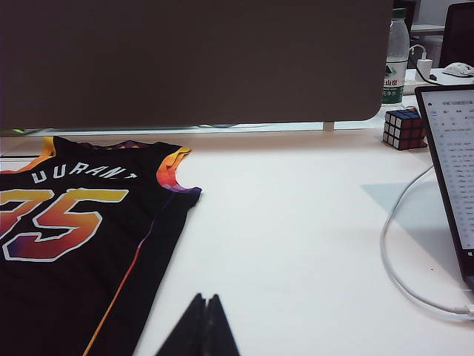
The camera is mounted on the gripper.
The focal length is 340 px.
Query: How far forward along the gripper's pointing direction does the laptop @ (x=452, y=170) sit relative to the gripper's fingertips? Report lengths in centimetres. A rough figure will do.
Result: Around 23 cm.
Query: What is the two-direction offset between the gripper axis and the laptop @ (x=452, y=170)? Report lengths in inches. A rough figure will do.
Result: 8 in to the right, 4 in down.
